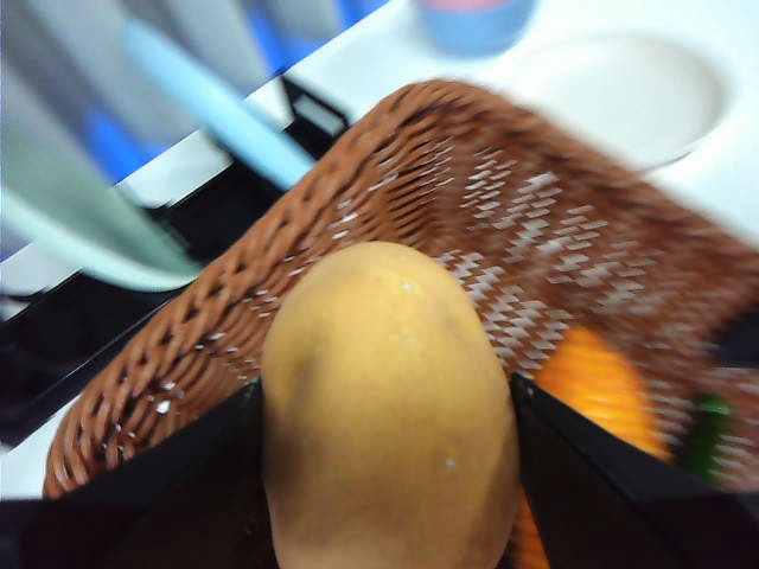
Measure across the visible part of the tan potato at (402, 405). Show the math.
True size ≈ 5.3 cm
Endpoints: (264, 409), (511, 403)
Size in the image = √((511 − 264)² + (409 − 403)²) = 247 px
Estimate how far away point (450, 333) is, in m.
0.11
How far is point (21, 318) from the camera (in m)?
0.51
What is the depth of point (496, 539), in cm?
11.0
